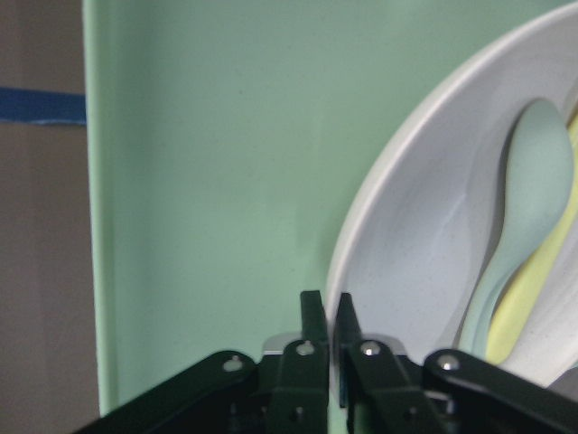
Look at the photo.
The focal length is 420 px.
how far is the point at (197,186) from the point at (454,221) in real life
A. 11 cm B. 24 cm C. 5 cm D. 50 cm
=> A
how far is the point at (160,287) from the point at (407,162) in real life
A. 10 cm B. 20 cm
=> A
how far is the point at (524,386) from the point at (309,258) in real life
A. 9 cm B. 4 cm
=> A
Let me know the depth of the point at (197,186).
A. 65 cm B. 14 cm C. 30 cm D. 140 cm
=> B
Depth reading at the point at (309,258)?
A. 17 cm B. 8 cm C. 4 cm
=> A
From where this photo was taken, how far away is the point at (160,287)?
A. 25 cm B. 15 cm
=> B
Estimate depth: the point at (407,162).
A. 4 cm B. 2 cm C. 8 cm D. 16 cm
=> D
